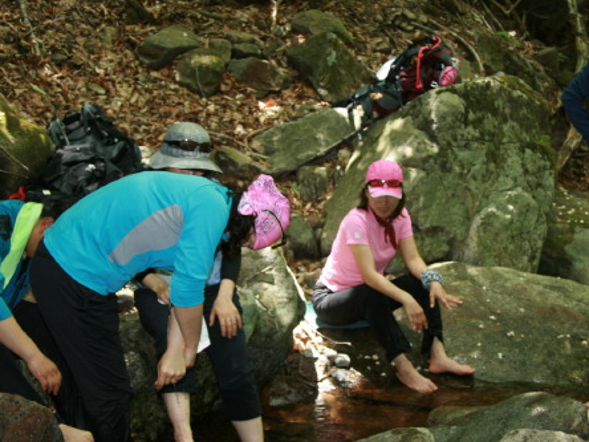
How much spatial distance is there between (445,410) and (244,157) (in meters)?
3.65

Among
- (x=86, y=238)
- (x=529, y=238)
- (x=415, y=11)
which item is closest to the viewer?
(x=86, y=238)

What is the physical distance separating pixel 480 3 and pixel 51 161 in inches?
316

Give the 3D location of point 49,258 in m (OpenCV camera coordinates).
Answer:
(-1.08, 0.17, 3.54)

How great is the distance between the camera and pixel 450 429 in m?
4.38

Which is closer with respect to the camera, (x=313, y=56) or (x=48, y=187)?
(x=48, y=187)

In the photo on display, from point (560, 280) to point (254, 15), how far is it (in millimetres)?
5342

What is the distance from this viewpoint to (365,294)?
5357 mm

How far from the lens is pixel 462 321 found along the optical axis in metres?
5.77

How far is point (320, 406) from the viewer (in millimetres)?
5063

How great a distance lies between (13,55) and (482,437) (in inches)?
240

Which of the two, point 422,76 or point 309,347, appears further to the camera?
point 422,76

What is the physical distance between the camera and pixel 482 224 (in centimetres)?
709

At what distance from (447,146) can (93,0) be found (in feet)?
15.0

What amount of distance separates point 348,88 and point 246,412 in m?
5.49

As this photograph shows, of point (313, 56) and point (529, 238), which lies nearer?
point (529, 238)

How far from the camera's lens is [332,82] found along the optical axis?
8824 millimetres

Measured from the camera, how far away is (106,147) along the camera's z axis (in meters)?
5.96

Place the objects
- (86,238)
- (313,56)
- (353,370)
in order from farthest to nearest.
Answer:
(313,56)
(353,370)
(86,238)

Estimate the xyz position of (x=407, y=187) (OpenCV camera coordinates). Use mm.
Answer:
(1040, -304, 7065)

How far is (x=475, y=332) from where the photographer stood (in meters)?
5.67

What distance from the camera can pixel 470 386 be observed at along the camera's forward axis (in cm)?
525

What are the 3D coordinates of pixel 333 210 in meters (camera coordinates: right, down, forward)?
(0.36, -0.10, 7.16)
